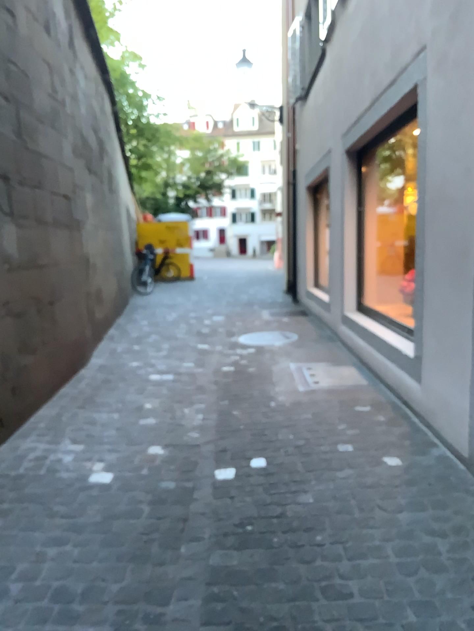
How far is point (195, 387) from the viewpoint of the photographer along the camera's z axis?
4.32 metres

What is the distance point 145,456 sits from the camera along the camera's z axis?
3.00 metres

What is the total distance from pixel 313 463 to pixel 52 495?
1.31 meters

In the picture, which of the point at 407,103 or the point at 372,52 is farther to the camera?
the point at 372,52

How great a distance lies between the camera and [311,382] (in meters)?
4.30

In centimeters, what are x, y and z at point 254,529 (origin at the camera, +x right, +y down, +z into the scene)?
(8, 92, 223)

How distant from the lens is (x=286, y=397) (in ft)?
13.0

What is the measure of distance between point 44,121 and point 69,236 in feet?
3.29

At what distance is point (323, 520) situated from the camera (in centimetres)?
226

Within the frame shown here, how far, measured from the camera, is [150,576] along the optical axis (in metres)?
1.96

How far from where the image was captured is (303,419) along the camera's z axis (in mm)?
3475

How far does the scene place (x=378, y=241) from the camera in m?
4.66

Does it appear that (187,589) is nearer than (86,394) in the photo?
Yes

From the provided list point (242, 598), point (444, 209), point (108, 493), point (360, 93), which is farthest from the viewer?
point (360, 93)

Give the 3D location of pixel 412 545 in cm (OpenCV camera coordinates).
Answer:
(68, 91, 206)

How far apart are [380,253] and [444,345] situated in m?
1.88

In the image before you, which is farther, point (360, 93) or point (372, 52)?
point (360, 93)

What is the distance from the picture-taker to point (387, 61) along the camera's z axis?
146 inches

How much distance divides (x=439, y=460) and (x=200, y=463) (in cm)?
124

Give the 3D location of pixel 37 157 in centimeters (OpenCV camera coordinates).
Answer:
(-154, -117, 413)

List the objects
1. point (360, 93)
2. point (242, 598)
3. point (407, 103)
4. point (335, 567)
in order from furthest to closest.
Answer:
point (360, 93)
point (407, 103)
point (335, 567)
point (242, 598)

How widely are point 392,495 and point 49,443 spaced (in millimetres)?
1946

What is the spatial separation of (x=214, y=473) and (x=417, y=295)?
1.55 m
